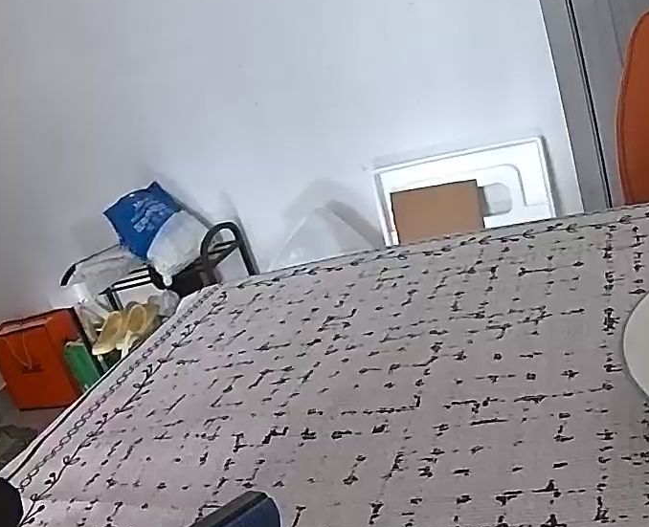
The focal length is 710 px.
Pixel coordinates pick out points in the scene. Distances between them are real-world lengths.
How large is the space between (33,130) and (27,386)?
0.958m

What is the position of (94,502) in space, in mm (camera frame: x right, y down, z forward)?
(-154, 145, 424)

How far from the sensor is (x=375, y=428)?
399 mm

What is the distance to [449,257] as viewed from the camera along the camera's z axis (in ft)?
1.977

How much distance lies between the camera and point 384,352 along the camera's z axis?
1.544 feet

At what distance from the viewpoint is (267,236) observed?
2170mm

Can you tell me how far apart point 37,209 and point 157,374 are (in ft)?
6.885

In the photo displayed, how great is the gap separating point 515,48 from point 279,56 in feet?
2.119

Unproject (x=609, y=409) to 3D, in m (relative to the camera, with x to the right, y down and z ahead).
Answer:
(0.142, 0.074, 0.335)

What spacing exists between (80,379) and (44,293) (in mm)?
414

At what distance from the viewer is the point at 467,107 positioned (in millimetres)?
1796

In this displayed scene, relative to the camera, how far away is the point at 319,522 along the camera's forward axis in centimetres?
33.8

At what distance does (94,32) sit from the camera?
6.928ft

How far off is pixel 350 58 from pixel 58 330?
1.367 meters

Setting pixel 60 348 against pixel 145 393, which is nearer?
pixel 145 393

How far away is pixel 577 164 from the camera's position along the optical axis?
173.5 cm

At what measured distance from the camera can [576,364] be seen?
0.384 meters

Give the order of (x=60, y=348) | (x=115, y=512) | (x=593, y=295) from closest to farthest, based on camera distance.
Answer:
(x=115, y=512), (x=593, y=295), (x=60, y=348)

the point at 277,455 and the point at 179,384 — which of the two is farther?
the point at 179,384

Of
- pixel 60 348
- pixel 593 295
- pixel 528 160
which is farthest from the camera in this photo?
pixel 60 348

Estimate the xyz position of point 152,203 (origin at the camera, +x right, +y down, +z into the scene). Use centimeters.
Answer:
(-53.1, -18.7, 214.4)

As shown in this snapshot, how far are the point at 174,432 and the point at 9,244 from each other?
7.869 ft

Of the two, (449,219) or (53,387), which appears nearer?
(449,219)
